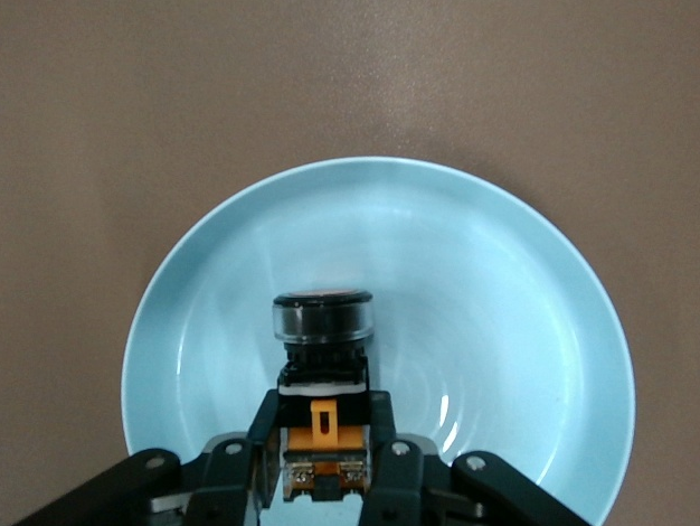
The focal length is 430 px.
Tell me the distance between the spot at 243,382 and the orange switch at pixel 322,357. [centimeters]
4.7 cm
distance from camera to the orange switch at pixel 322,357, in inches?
5.8 in
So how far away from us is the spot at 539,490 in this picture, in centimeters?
9.9 cm
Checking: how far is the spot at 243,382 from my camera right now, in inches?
6.9 in
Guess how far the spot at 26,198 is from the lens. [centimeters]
17.3 cm
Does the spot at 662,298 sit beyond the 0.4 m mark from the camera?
no
